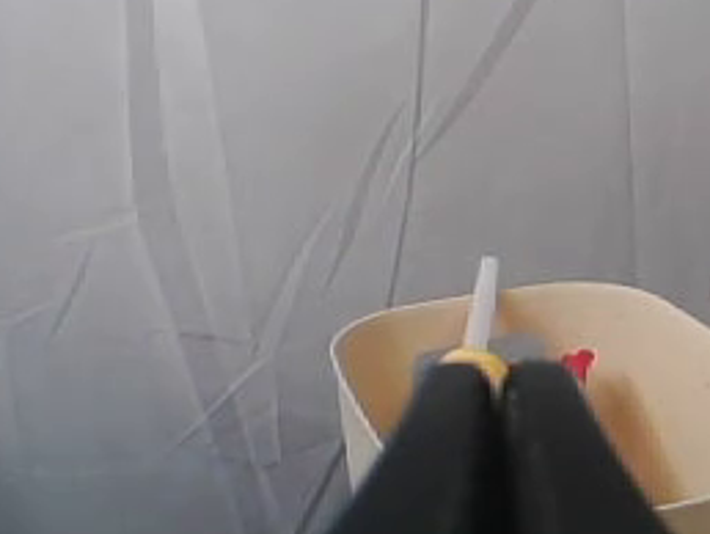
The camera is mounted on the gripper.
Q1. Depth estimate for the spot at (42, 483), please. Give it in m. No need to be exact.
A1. 0.89 metres, roughly.

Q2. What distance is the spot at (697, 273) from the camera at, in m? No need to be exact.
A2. Looks like 0.89 metres.

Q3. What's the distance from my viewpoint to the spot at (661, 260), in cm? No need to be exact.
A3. Estimated at 88 centimetres.

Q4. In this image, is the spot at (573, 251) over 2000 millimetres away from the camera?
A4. No.

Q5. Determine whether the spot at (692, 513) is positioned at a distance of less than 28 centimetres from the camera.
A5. No.

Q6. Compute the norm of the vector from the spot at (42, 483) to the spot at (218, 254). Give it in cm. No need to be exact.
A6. I'd say 18 centimetres.

